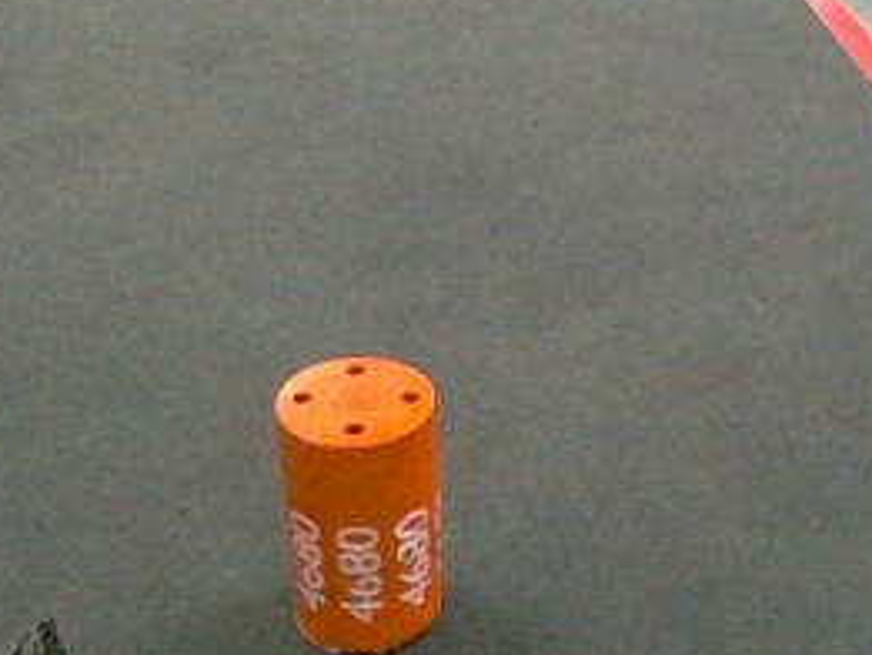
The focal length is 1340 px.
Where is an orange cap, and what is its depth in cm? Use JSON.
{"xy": [359, 502], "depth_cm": 36.4}
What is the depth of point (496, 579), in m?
0.423
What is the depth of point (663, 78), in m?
0.865
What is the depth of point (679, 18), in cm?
98.0
